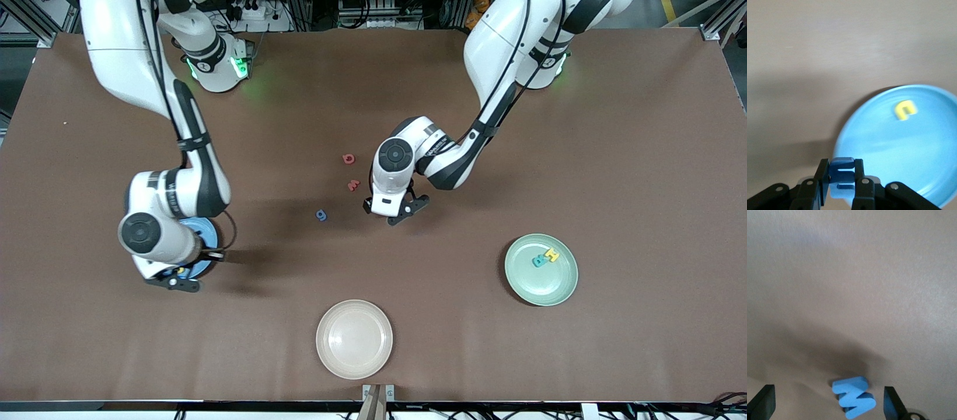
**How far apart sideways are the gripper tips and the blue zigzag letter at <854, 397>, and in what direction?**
Right: 2.2 cm

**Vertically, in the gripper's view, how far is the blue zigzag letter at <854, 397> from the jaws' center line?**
Down: 0.2 cm

